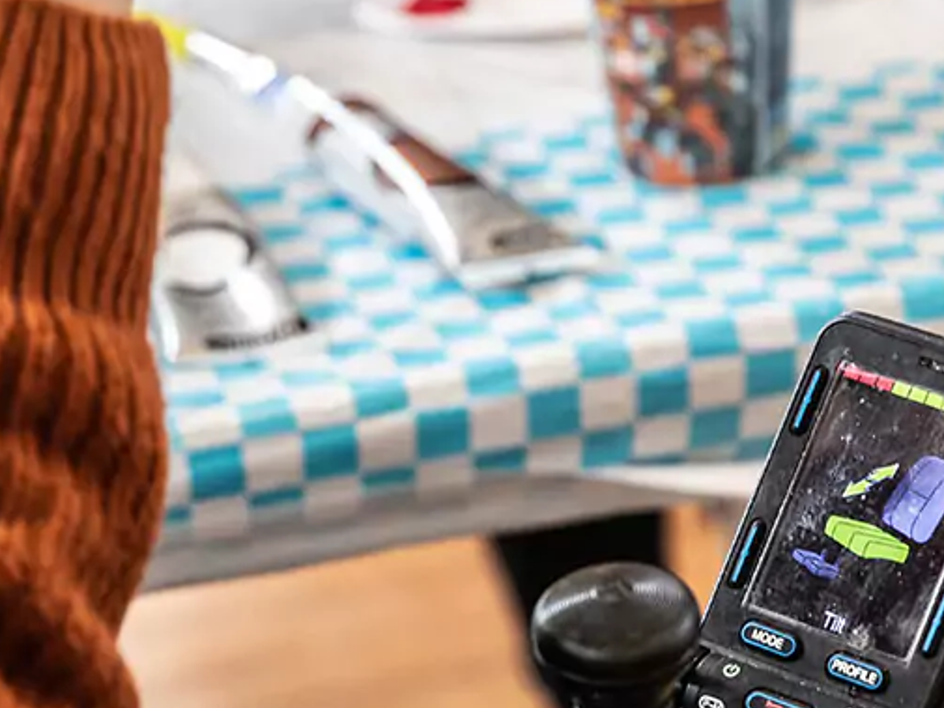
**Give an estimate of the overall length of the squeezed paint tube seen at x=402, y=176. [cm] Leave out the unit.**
14

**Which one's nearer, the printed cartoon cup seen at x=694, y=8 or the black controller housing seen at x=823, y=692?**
black controller housing

